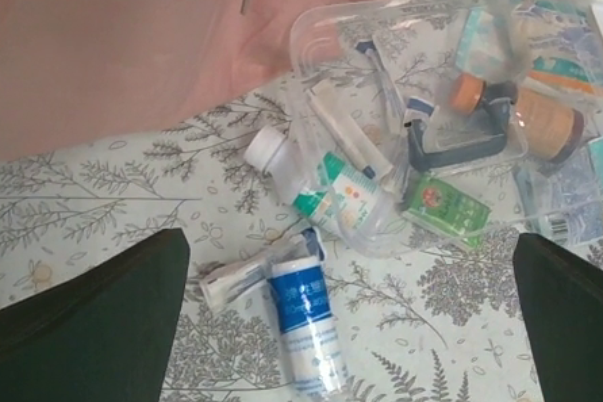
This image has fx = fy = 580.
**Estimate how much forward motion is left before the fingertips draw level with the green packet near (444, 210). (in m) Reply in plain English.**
Along the tool axis, the green packet near (444, 210) sits beyond the tool tip by 0.162m.

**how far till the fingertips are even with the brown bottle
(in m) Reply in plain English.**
Depth-wise, along the approach, the brown bottle lies in front of the fingers by 0.221m.

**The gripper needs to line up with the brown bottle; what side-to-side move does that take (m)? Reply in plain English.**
Laterally, the brown bottle lies away from the gripper tips by 0.142m to the right.

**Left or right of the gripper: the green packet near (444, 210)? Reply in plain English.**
To reach the green packet near (444, 210), the hand has to go right.

